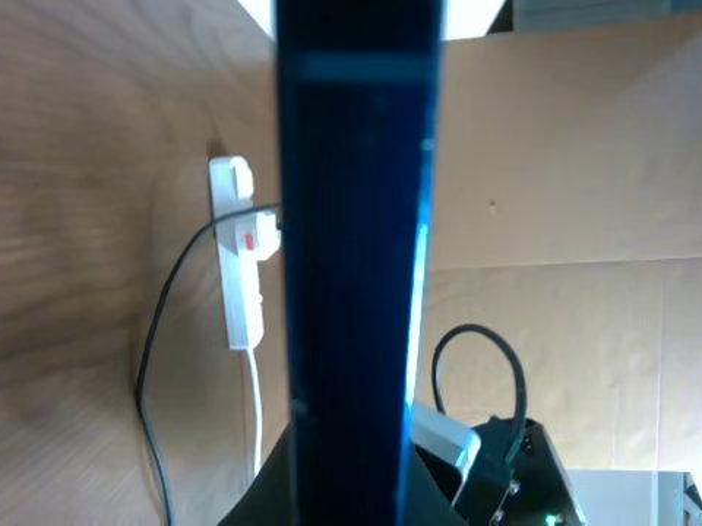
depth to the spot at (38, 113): 25 centimetres
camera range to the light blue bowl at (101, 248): can't see any light blue bowl
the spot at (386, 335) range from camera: 5 centimetres
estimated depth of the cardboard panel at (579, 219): 82 centimetres
